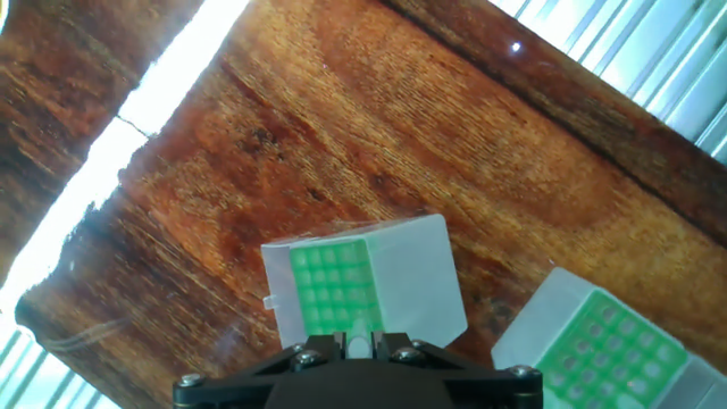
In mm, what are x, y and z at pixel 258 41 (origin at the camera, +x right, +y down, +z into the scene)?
(-117, -171, 555)

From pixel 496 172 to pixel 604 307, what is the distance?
18.1cm

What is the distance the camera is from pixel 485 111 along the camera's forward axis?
1.760 feet

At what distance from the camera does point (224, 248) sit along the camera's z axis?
0.57 m

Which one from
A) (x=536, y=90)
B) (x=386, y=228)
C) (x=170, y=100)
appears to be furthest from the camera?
(x=170, y=100)

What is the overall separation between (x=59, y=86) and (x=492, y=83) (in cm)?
47.8

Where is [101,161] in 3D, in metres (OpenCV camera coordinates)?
(-0.298, -0.043, 0.580)

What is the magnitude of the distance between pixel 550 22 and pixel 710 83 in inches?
6.73

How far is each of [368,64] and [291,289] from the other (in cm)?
25.4

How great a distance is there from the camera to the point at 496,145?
537mm

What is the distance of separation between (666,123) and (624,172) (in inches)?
2.50

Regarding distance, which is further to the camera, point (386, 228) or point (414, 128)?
point (414, 128)

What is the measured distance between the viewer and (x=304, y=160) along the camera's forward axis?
0.56m

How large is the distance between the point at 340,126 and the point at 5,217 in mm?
404

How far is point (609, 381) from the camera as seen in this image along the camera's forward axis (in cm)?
40.7

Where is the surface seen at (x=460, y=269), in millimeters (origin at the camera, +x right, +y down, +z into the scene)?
(100, 75, 548)

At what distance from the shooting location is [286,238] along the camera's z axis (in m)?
0.56

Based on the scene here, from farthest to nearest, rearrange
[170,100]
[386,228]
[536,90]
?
1. [170,100]
2. [536,90]
3. [386,228]

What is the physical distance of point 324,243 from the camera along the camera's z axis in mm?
426

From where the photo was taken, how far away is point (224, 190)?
1.863ft

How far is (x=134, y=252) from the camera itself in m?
0.58

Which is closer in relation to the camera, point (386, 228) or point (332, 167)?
point (386, 228)
